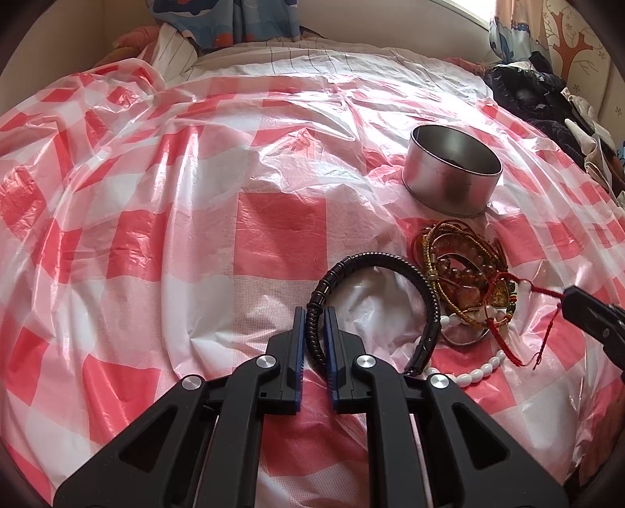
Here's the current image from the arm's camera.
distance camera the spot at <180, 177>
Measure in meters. Roughly 0.160 m from the viewpoint.
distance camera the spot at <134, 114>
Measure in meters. Roughly 0.288 m from the viewpoint.
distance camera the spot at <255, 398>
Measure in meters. Roughly 0.061 m from the viewpoint.
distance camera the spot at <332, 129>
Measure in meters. Roughly 0.225 m from the viewpoint.
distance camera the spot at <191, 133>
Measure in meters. Roughly 0.194 m from the viewpoint.
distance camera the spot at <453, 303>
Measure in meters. Roughly 0.128 m from the viewpoint.
